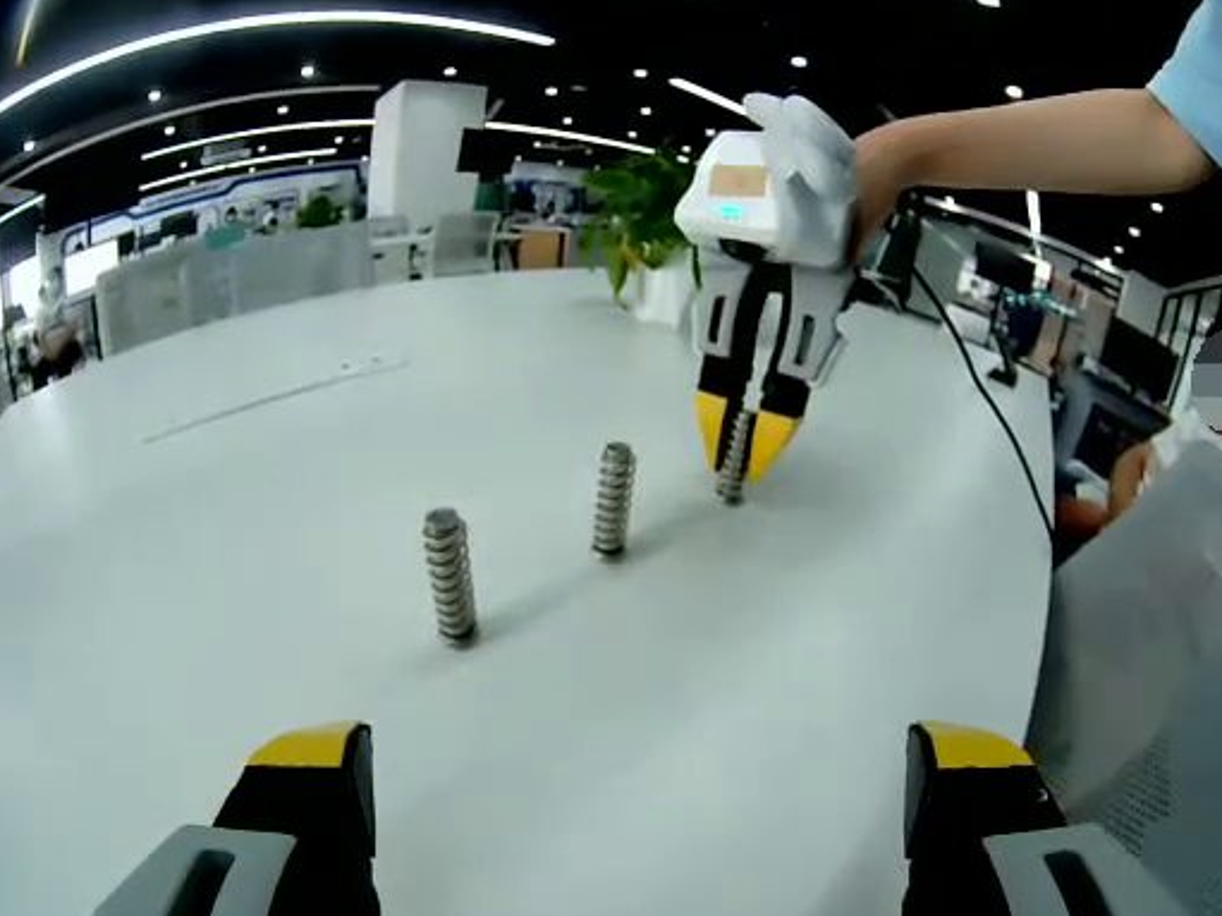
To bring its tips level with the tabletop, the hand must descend 4.2 centimeters.
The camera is 15.4 centimeters above the tabletop.
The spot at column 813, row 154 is 19.4 centimeters above the tabletop.
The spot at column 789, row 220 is 16.3 centimeters above the tabletop.
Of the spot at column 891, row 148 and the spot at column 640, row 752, the spot at column 640, row 752 is lower.
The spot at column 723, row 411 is 5.4 centimeters above the tabletop.
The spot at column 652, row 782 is 0.0 centimeters above the tabletop.
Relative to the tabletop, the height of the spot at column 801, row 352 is 10.0 centimeters.
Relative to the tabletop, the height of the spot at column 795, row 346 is 10.2 centimeters.
